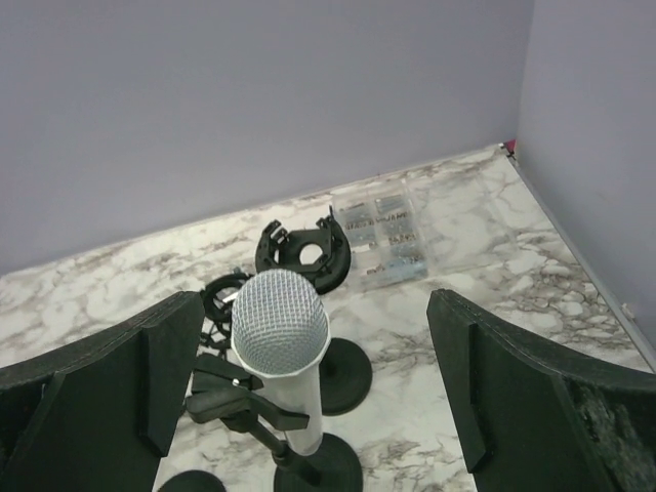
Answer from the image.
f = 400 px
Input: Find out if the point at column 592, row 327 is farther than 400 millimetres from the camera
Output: yes
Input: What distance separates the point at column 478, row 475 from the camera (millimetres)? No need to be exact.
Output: 104
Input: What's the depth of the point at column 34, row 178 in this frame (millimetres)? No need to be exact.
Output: 729
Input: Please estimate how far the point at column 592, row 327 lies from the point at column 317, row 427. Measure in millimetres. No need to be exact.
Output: 427
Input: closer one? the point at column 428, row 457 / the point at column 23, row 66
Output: point at column 428, row 457
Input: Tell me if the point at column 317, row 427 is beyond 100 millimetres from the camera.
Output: yes
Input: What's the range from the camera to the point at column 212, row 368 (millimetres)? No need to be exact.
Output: 266
